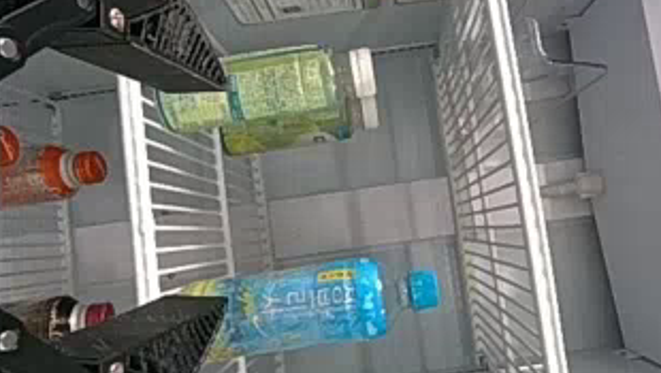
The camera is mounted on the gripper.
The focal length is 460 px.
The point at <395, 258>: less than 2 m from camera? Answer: Yes
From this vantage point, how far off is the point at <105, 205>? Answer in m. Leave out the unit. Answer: 0.716
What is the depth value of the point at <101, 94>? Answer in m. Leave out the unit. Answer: 0.720
